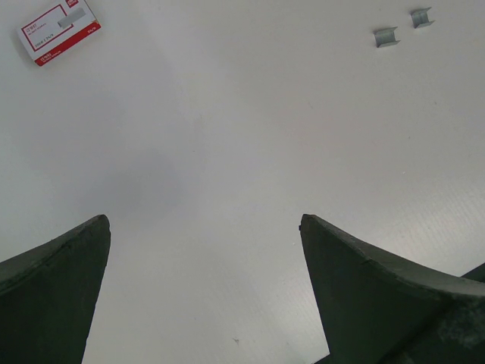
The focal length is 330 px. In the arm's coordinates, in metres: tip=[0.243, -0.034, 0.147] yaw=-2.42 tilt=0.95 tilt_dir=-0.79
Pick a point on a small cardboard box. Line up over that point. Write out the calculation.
Small cardboard box: pixel (65, 23)
Where the gripper would land: (220, 213)
Error right in the image ≈ -0.138 m
Error up in the image ≈ 0.173 m
Image right, in the arm's axes = (cos(yaw), sin(yaw)) = (cos(-2.42), sin(-2.42)) = (-0.751, -0.661)
Image up, in the arm's axes = (-sin(yaw), cos(yaw)) = (0.661, -0.751)
Move = error right · image right + error up · image up = -0.138 · (-0.751, -0.661) + 0.173 · (0.661, -0.751) = (0.218, -0.039) m
Goal = tip + move = (0.243, -0.034) + (0.218, -0.039) = (0.461, -0.073) m
Length of the move = √(0.218² + (-0.039)²) = 0.221 m
Lined up before moving (within 0.02 m)? 0.221 ≥ 0.02, so no
